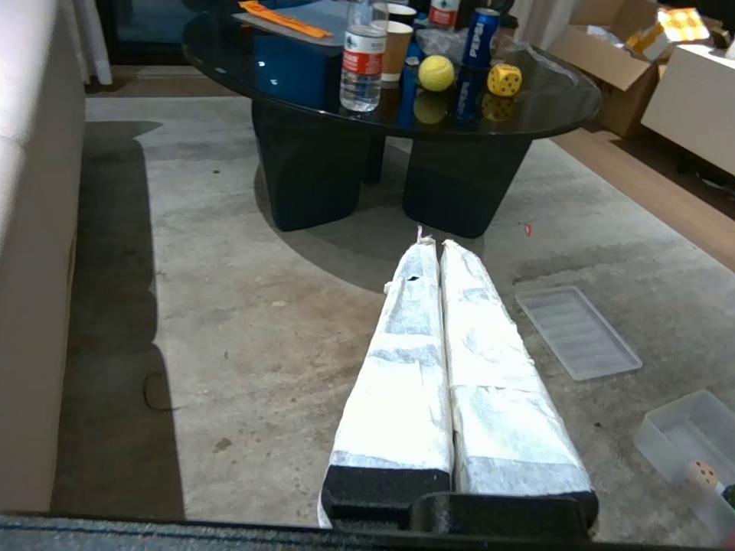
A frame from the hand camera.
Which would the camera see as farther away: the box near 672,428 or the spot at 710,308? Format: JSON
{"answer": "spot at 710,308"}
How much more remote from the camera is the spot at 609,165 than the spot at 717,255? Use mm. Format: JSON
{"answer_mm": 426}
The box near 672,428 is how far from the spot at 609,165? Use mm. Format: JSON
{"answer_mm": 1265}
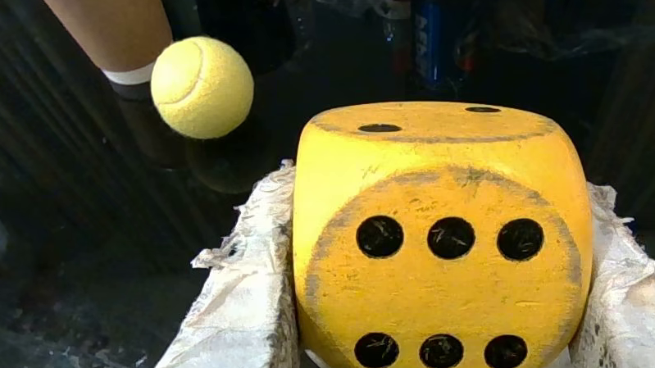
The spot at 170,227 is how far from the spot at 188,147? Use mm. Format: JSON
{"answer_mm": 66}
